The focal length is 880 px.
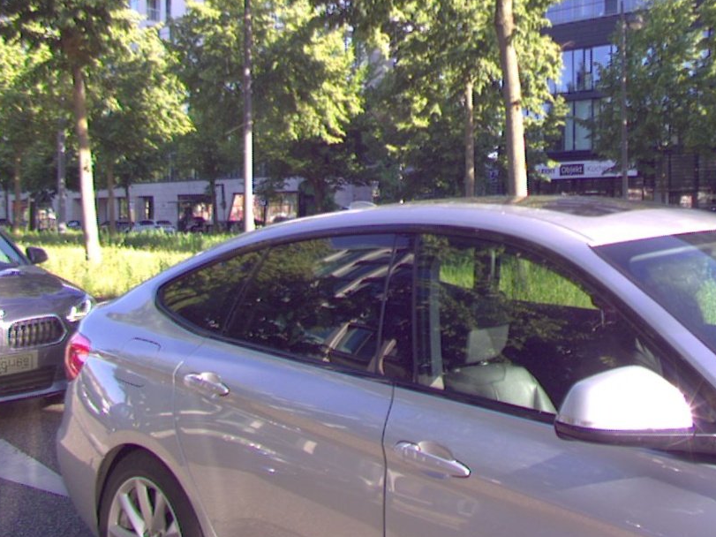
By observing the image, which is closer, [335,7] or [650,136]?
[335,7]

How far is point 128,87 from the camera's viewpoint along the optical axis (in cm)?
3750

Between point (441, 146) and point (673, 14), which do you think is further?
point (441, 146)

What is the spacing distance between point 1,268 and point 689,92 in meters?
27.9

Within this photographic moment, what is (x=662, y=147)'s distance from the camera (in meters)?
32.6

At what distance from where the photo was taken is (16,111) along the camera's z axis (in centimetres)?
4408

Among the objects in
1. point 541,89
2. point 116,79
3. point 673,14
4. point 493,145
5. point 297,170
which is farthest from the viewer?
point 297,170

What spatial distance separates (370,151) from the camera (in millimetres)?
40493

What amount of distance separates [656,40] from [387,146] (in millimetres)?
13639

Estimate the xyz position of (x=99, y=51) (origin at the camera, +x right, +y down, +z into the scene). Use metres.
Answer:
(-4.73, -3.89, 16.49)

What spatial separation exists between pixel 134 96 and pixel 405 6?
29.2 meters

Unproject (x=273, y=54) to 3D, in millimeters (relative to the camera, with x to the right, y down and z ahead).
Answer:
(-2830, -7049, 29823)

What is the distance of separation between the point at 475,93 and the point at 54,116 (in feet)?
66.5

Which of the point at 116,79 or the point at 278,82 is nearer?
the point at 278,82

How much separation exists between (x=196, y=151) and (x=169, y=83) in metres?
13.0

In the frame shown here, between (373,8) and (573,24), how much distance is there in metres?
41.6

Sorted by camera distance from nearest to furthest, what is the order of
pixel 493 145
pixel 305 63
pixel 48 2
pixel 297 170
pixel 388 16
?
1. pixel 388 16
2. pixel 48 2
3. pixel 305 63
4. pixel 493 145
5. pixel 297 170

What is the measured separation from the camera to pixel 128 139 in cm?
3788

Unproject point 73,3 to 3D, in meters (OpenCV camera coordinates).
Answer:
(-5.03, -4.59, 15.94)

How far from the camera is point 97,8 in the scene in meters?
15.6

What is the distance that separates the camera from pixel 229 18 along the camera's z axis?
109 feet

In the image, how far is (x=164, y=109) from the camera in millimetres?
39042

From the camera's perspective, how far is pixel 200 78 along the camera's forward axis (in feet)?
97.9
